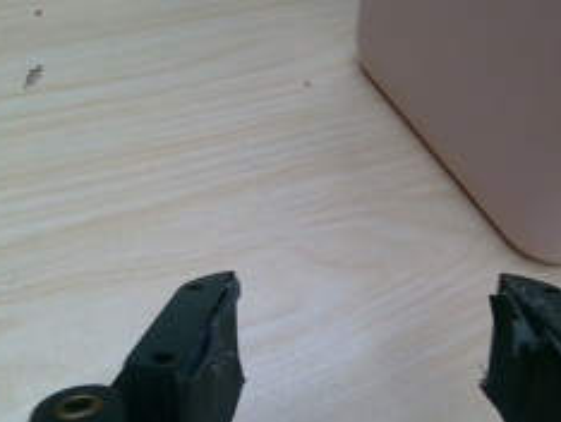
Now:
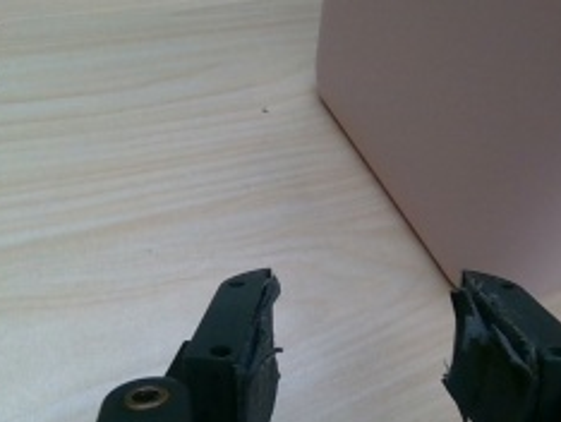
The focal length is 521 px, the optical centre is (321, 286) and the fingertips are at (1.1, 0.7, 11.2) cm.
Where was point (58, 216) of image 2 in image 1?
[117, 195]
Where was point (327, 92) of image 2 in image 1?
[368, 64]
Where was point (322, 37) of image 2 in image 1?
[361, 18]
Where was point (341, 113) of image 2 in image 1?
[384, 83]
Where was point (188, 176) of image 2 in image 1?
[238, 150]
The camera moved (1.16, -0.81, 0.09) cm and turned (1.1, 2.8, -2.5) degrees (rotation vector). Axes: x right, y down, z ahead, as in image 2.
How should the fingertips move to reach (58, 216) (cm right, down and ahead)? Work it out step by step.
Match in image 1: (117, 195)
Lens distortion: small
Without the rotation = (117, 195) rotated by (-1.1, -2.8, 2.5) degrees = (92, 194)
Shift in x = 92 − 58 = 34 px
Pixels from centre = 92 − 321 = -229 px
Depth = (focal length × move right − pixels from centre × move ahead) ÷ shift = (521 × 1.16 − (-229) × 0.09) ÷ 34 = (604.36 − (-20.61)) ÷ 34 = 624.97 ÷ 34 = 18.4 cm
Right of the camera = (x − centre x) × depth ÷ focal length = (58 − 321) × 18.4 ÷ 521 = -9.3 cm
Down from the camera = (y − centre y) × depth ÷ focal length = (216 − 286) × 18.4 ÷ 521 = -2.5 cm
From the fingertips = (right, down, depth) − fingertips = (-9.3, -2.5, 18.4) − (1.1, 0.7, 11.2) = (-10.4, -3.2, 7.2) cm
Between the fingers? no
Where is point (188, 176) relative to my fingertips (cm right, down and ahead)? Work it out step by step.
Match in image 1: (238, 150)
Lens distortion: small
Without the rotation = (238, 150) rotated by (-1.1, -2.8, 2.5) degrees = (218, 155)
Shift in x = 218 − 188 = 30 px
Pixels from centre = 218 − 321 = -103 px
Depth = (focal length × move right − pixels from centre × move ahead) ÷ shift = (521 × 1.16 − (-103) × 0.09) ÷ 30 = (604.36 − (-9.27)) ÷ 30 = 613.63 ÷ 30 = 20.5 cm
Right of the camera = (x − centre x) × depth ÷ focal length = (188 − 321) × 20.5 ÷ 521 = -5.2 cm
Down from the camera = (y − centre y) × depth ÷ focal length = (176 − 286) × 20.5 ÷ 521 = -4.3 cm
From the fingertips = (right, down, depth) − fingertips = (-5.2, -4.3, 20.5) − (1.1, 0.7, 11.2) = (-6.3, -5.0, 9.3) cm
Between the fingers? no
